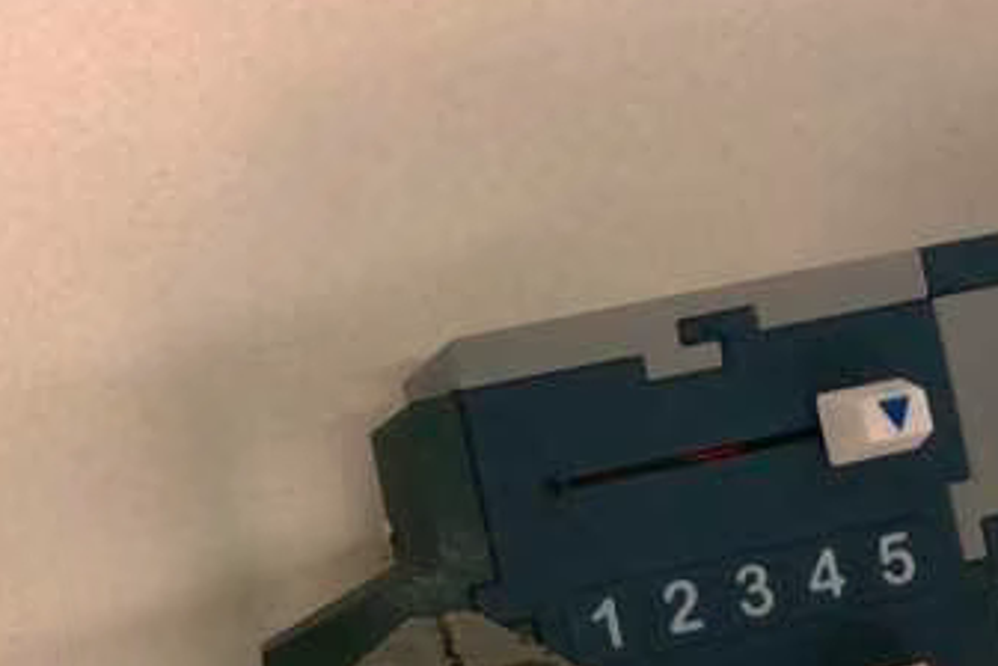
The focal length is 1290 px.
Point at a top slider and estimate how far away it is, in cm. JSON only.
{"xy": [883, 420], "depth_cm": 24.2}
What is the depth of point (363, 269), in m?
0.338
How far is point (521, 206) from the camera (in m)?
0.344
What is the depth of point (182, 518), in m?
0.329
